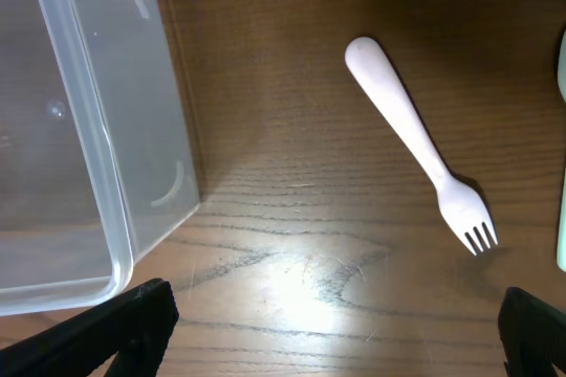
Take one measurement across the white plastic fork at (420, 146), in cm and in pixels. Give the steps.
Physical size ≈ 15.9 cm
Edges: (351, 42), (488, 247)
Size in pixels = √((488 - 351)² + (247 - 42)²) = 247 px
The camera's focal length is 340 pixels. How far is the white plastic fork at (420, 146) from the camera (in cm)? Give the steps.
Distance from the camera = focal length · physical size / size in pixels = 340 · 15.9 / 247 = 21.9 cm
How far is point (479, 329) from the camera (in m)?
0.244
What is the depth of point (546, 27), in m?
0.196
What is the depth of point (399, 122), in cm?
21.0
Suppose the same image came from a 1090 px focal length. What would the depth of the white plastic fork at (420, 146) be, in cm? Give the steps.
Distance from the camera = focal length · physical size / size in pixels = 1090 · 15.9 / 247 = 70.2 cm
